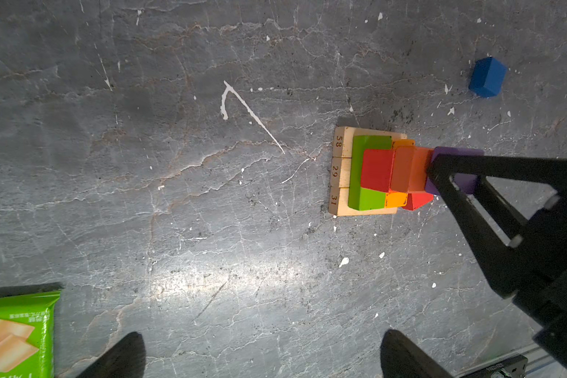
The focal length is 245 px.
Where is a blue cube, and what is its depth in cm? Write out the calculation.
Location: (487, 77)
Endpoints: (472, 73), (503, 82)
Span in pixels = √((503 − 472)² + (82 − 73)²) = 32 px
Physical span ≈ 3.5 cm
Distance = focal length × physical span / span in pixels = 245 × 3.5 / 32 = 26.8 cm
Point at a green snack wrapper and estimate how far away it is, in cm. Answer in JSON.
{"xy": [3, 356], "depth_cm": 15.2}
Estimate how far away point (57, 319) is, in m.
0.171
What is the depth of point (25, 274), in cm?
16.0
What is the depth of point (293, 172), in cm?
21.6
